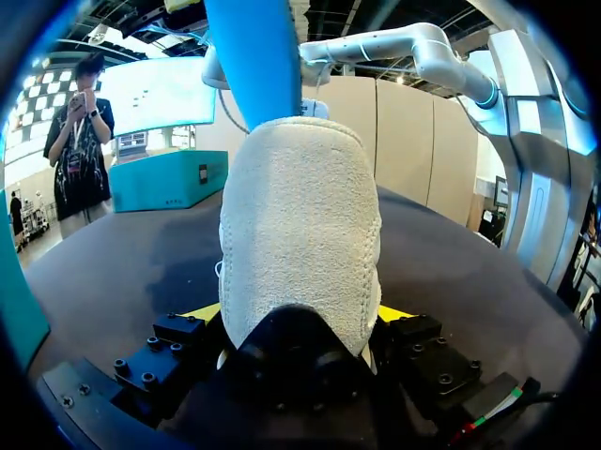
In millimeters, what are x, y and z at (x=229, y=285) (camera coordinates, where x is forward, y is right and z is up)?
(77, -29, -23)

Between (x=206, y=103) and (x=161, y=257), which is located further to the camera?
(x=206, y=103)

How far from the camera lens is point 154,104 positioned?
962 millimetres

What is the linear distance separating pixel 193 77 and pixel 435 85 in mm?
4286

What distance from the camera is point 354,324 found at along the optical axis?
2.86 inches

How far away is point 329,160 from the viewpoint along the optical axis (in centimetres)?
7.6

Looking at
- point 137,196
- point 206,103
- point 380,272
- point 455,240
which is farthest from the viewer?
point 206,103

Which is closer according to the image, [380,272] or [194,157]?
[380,272]

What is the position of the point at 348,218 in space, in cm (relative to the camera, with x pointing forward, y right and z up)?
(7.6, 2.0, 0.4)

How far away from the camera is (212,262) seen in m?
0.210

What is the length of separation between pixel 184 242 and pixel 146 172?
29.6 centimetres

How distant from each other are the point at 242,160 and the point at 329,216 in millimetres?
44

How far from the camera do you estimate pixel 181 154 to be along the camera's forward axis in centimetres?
37.3

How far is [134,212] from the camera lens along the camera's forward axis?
0.404 metres

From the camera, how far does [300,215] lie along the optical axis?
7.4 centimetres

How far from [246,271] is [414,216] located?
17.20 inches

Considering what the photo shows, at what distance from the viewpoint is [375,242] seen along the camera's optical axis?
3.13 inches

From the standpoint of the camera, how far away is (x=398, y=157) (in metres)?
2.032

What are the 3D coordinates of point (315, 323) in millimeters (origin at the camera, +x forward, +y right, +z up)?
(64, 6, -33)

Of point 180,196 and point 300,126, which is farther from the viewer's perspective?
point 180,196

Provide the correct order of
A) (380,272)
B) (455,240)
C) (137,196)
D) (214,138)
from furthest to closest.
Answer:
1. (214,138)
2. (137,196)
3. (455,240)
4. (380,272)

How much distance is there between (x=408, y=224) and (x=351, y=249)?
0.331m

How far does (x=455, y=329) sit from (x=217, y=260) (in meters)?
0.251
